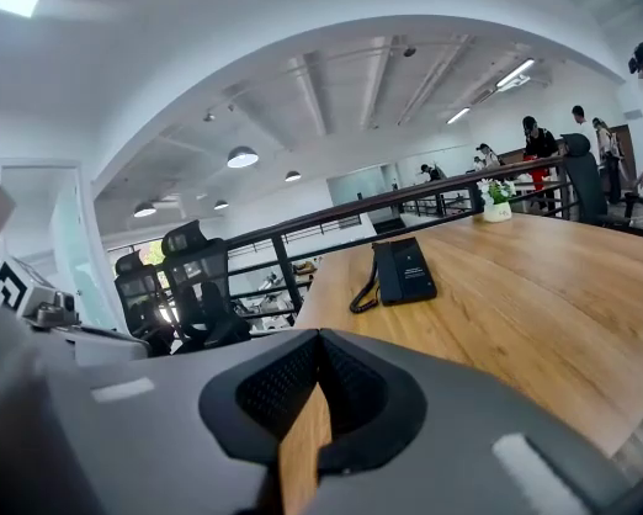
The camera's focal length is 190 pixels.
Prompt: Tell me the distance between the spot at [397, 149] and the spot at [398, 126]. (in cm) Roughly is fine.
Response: 84 cm

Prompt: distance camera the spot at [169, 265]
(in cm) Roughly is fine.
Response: 107 cm

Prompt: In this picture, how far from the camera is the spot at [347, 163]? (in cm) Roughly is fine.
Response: 594 cm

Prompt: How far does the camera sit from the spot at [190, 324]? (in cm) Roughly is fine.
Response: 109 cm

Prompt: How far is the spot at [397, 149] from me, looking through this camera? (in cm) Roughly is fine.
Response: 543 cm

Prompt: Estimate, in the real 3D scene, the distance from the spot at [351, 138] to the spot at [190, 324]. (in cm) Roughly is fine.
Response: 672 cm

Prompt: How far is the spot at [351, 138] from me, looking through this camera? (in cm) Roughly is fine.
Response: 562 cm

